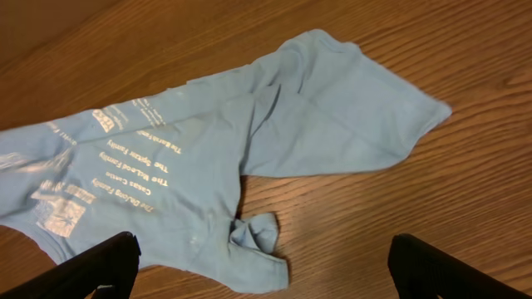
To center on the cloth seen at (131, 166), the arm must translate left.
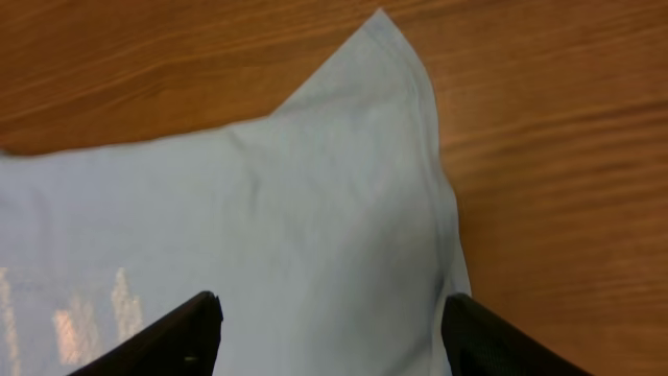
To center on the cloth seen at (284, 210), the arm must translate left.
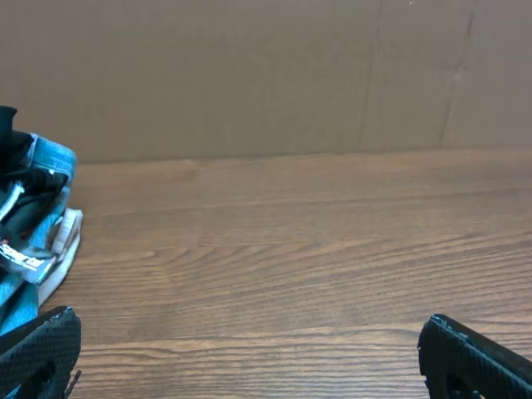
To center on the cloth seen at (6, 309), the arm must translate left.
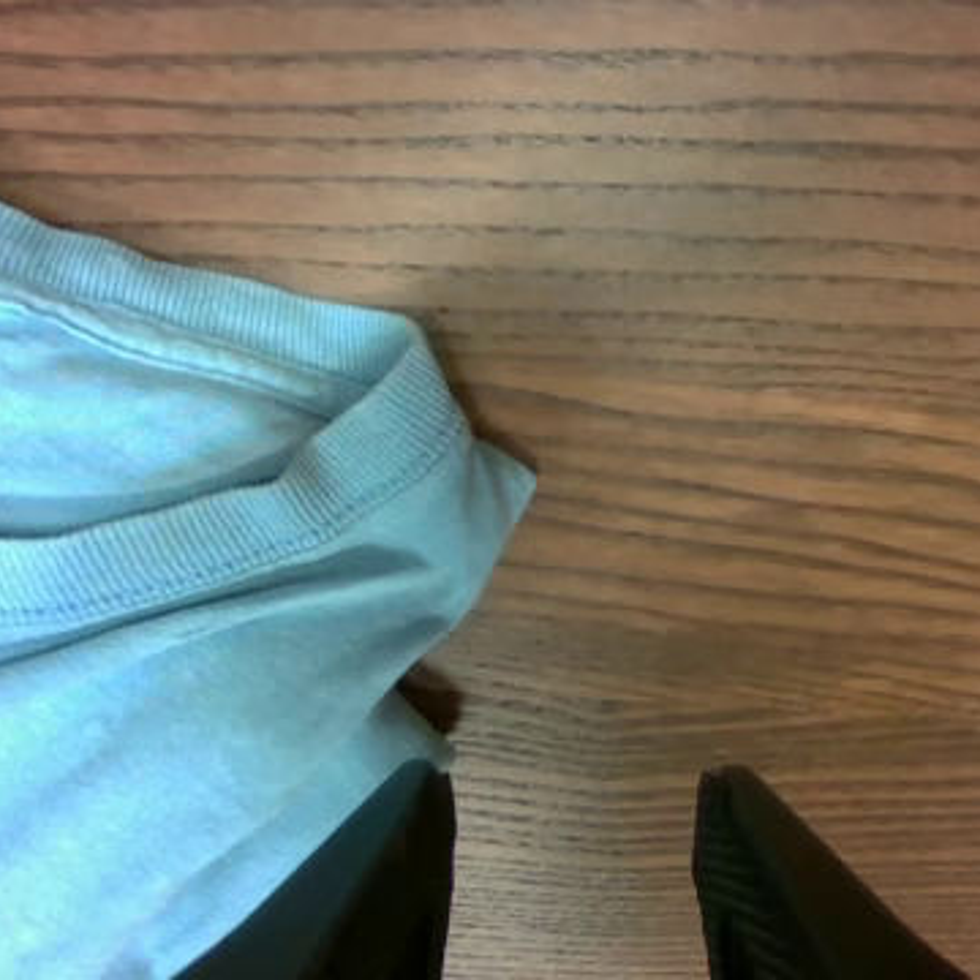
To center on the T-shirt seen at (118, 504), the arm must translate left.
